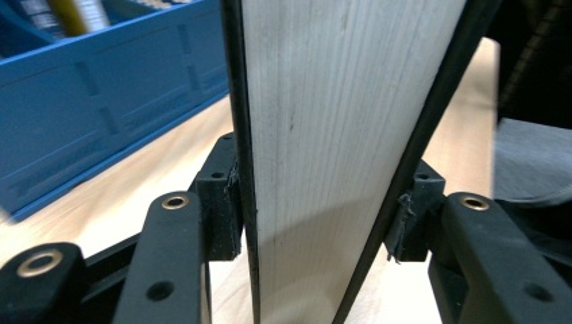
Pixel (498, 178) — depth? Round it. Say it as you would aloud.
forty-five inches
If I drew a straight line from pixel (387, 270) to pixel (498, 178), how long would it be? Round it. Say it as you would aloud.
forty-eight inches
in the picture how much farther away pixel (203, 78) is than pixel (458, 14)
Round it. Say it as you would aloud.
nine inches
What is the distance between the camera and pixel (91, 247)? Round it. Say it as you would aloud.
seven inches
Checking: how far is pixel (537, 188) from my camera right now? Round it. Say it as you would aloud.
forty-three inches
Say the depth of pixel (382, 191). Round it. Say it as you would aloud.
three inches
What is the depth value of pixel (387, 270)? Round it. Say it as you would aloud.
seven inches
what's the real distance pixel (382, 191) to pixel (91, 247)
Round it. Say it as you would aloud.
seven inches
